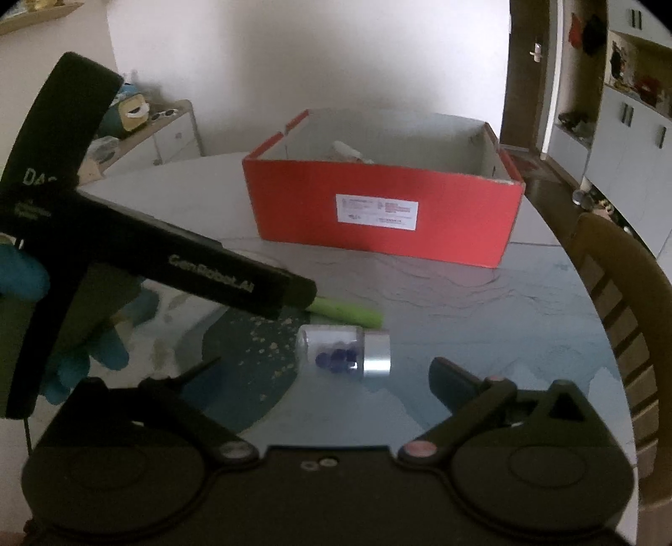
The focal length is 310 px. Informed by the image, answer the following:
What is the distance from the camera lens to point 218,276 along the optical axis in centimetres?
12.8

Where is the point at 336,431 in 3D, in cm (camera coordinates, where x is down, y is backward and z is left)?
(10.5, -21.0, -0.5)

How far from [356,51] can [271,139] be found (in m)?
0.895

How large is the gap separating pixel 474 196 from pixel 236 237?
0.932ft

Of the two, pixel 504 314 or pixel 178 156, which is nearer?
pixel 504 314

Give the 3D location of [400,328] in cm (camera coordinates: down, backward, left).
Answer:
(3.7, -27.1, -6.3)

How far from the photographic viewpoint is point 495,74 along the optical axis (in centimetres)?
86.7

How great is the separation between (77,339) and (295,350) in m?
0.174

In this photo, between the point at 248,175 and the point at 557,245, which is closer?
the point at 248,175

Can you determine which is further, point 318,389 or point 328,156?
point 328,156

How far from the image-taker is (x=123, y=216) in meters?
0.099

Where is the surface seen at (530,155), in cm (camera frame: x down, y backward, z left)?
(-124.8, -232.3, -190.5)

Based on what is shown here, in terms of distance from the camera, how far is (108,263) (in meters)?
0.104

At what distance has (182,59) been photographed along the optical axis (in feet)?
3.022

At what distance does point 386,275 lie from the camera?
0.318 metres

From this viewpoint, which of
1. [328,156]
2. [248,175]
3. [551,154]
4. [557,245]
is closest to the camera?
[248,175]

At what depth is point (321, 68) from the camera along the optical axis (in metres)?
0.959

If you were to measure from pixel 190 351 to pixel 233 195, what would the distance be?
0.292 metres

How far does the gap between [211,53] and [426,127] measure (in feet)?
3.437

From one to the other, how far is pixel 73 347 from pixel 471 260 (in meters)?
0.347

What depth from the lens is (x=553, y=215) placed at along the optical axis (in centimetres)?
167.0

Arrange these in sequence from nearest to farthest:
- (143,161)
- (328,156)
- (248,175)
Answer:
(248,175) < (328,156) < (143,161)

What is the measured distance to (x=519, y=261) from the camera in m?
0.317
